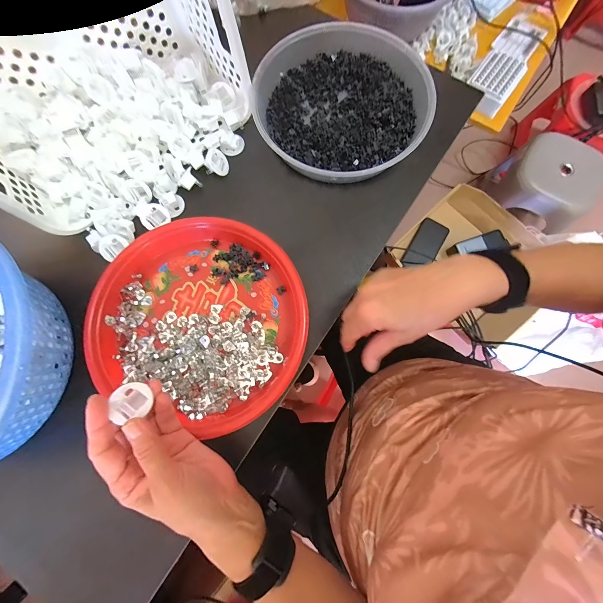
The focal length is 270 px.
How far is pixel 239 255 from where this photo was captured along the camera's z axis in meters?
0.341

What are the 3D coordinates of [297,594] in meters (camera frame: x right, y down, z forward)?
(-0.004, 0.272, 0.254)

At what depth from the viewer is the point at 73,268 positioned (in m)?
0.577

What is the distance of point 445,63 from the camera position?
71.5 cm

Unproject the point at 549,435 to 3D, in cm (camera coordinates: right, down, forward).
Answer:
(17.5, 9.5, 19.5)

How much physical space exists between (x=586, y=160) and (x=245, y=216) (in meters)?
1.170

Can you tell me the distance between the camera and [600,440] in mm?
176

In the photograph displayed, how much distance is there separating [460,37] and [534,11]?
230 mm

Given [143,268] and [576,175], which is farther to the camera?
[576,175]

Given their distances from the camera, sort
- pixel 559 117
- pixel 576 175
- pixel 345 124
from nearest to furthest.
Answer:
1. pixel 345 124
2. pixel 576 175
3. pixel 559 117

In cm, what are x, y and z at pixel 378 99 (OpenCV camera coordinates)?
(10.5, -27.5, 37.7)

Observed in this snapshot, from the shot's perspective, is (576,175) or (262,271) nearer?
(262,271)

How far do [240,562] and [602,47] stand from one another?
2631 mm

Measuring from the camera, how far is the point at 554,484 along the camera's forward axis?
17.1 cm

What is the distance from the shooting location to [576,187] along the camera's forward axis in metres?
0.931

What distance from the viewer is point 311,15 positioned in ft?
1.376

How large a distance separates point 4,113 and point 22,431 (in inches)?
13.81

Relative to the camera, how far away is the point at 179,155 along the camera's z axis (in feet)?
1.179

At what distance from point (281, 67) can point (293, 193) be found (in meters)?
0.189

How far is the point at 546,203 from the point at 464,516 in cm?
112.6

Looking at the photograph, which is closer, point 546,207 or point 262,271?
point 262,271

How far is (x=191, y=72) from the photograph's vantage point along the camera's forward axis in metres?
0.356

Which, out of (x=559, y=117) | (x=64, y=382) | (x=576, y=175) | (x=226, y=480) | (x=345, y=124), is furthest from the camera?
(x=559, y=117)
